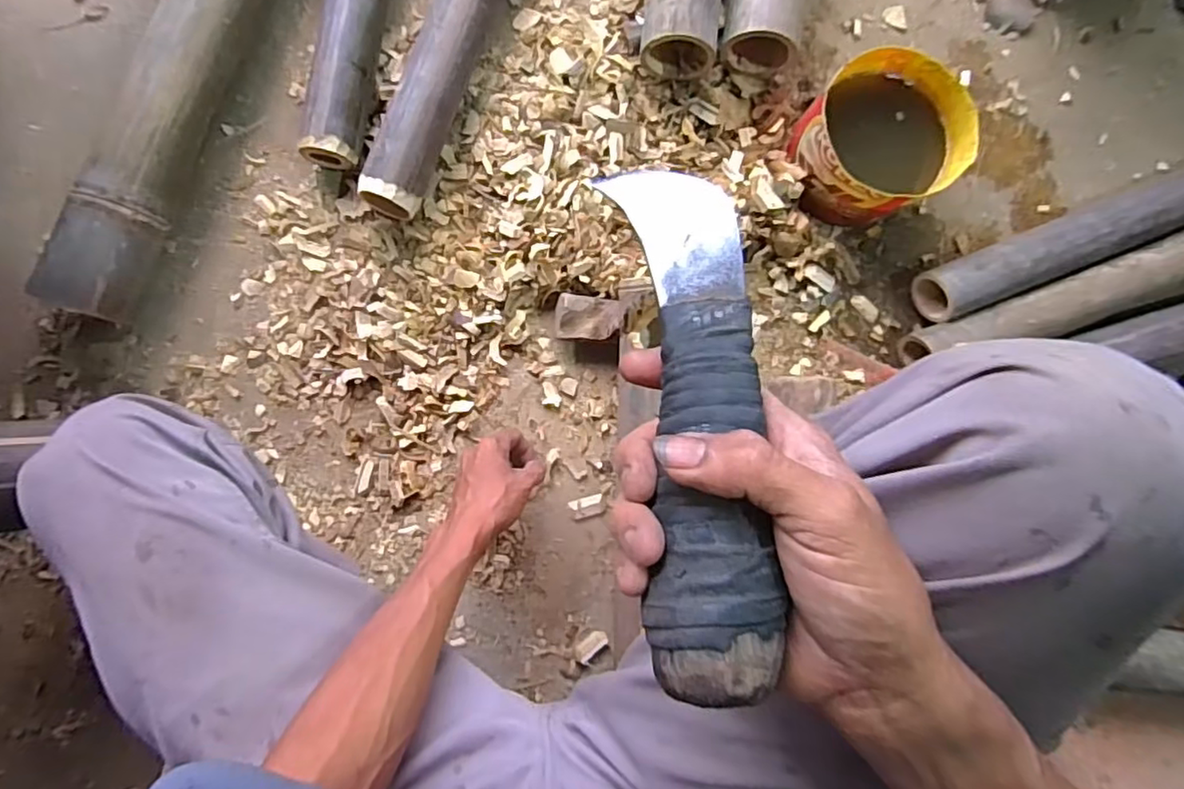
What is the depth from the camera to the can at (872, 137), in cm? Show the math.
Opposite edges: (789, 138), (980, 138)
Physical size parallel to the image plane ≈ 20.1 cm
Apparent size = 980 - 789 = 191 px
Focal length ≈ 630 px
Distance = focal length · physical size / apparent size = 630 · 20.1 / 191 = 66.3 cm
